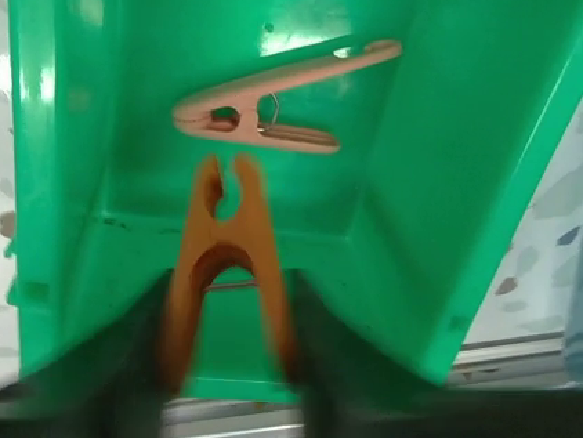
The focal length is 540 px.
I want a half-size crop that includes the salmon-pink clip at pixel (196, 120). Which half do I discard, left or right?
Right.
To find the salmon-pink clip in a copy of this photo rotated 180 degrees, should you look on the right or left?
Right.
